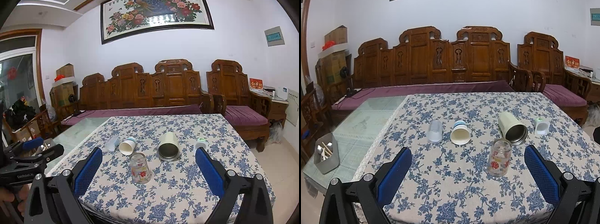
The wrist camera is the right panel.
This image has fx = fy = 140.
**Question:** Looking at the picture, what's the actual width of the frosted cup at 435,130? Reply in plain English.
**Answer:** Around 5.6 cm, I'd say.

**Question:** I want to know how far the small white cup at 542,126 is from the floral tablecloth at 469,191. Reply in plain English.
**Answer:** I get 39.6 cm.

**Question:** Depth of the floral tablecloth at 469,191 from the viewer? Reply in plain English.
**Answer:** Roughly 32.4 cm.

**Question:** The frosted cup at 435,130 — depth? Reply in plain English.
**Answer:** Somewhere near 49.3 cm.

